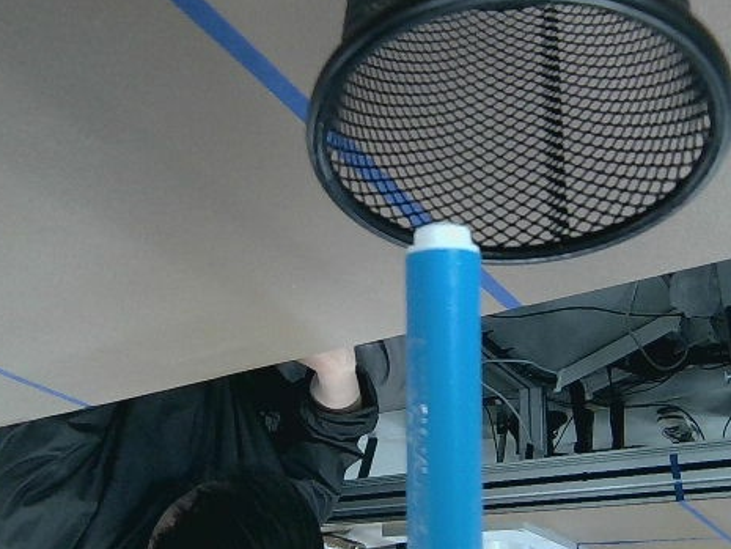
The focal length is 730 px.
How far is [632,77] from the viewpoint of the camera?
18.0 centimetres

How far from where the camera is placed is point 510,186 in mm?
199

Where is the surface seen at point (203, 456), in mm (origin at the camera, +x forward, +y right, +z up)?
(996, -224, -252)

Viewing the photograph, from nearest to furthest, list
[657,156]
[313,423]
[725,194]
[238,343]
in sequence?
1. [657,156]
2. [725,194]
3. [238,343]
4. [313,423]

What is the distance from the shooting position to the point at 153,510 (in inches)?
34.74

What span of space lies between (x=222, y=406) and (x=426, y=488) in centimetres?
94.4

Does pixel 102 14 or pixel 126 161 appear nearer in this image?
pixel 102 14

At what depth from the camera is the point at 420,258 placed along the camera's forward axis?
0.420ft

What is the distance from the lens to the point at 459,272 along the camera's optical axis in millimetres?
127

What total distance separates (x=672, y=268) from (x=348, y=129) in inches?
9.58

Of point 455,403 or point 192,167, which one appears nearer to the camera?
point 455,403

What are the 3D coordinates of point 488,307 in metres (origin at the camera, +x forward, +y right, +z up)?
(0.420, 0.071, -0.019)

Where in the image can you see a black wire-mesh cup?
[521,95]

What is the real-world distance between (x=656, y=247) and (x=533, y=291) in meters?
0.072

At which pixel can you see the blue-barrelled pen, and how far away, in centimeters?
(444, 453), 12.5 centimeters

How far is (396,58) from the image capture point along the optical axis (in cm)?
19.0

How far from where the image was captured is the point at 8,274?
0.440 m

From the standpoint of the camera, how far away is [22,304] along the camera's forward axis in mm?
474

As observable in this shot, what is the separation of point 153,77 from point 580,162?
0.568ft
